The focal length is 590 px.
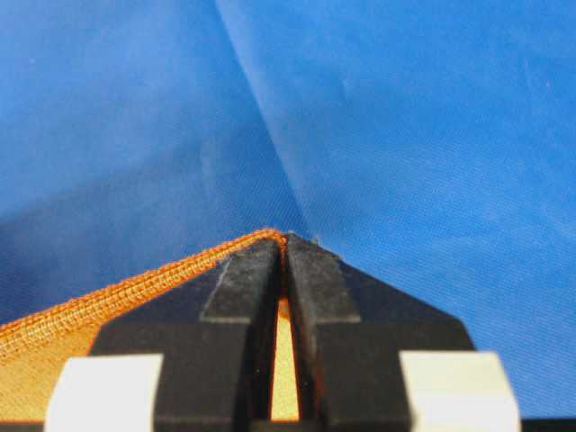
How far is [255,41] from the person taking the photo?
0.26 m

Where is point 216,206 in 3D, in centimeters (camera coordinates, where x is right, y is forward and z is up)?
(-2.8, 23.8, 0.7)

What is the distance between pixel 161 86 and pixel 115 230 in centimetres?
6.4

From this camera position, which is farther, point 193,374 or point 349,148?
point 349,148

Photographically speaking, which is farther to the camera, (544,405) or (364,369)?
(544,405)

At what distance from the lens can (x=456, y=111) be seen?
0.26 metres

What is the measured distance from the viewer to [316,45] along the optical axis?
0.26 meters

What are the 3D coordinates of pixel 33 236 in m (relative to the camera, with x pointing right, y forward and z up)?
(-0.100, 0.234, -0.005)

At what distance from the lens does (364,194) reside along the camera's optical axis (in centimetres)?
24.5

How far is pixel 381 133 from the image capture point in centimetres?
25.0

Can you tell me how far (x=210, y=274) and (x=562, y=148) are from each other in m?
0.21

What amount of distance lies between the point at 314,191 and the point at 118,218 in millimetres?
81

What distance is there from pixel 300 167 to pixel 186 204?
49 mm

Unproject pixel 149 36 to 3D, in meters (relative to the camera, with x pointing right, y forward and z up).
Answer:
(-0.058, 0.253, 0.081)

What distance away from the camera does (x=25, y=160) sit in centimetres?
23.9

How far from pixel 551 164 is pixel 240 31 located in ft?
0.48

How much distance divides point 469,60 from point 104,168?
0.548 feet

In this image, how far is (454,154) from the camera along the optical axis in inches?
9.92

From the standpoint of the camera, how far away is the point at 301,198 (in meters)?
0.24

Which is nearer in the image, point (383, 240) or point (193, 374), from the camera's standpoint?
point (193, 374)

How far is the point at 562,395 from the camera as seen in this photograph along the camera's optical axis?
24.1 centimetres
